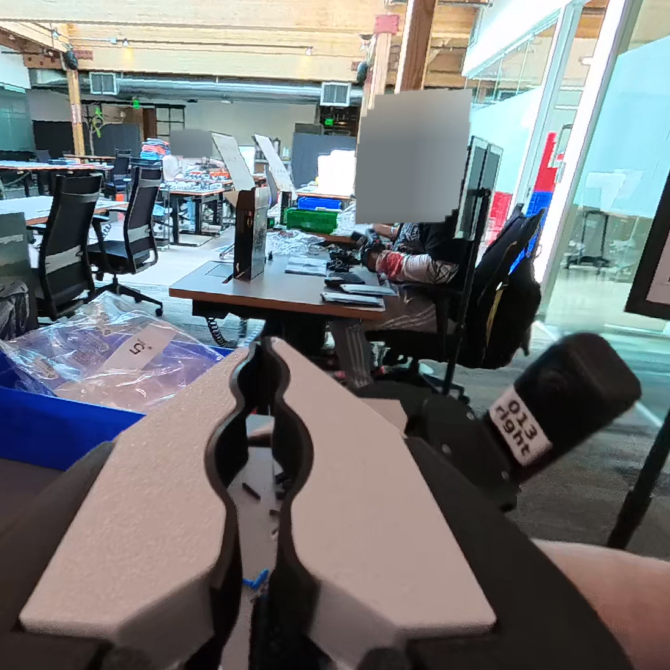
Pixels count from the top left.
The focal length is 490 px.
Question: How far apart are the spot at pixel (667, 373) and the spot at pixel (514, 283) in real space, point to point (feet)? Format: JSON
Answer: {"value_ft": 6.3}

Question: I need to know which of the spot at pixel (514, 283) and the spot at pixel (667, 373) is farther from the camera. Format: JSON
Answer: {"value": "spot at pixel (667, 373)"}

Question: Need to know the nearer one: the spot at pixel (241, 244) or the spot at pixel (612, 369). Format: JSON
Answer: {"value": "spot at pixel (612, 369)"}

